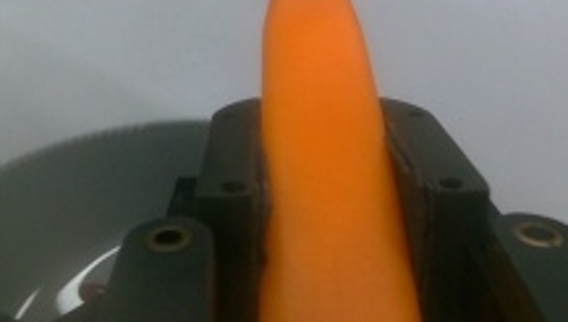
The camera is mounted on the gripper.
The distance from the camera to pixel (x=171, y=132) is 0.193 m.
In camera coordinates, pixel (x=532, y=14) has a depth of 0.285 m.
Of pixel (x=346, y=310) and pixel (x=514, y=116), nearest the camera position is pixel (x=346, y=310).
